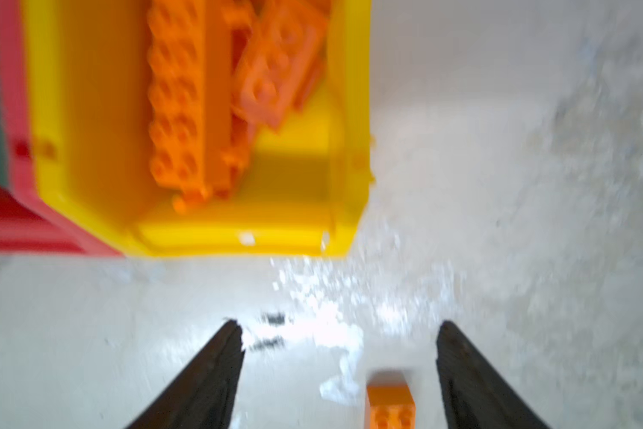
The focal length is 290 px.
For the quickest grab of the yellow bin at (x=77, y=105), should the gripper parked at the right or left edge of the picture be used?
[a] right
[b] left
[b]
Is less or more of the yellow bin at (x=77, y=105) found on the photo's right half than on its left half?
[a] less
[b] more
[a]
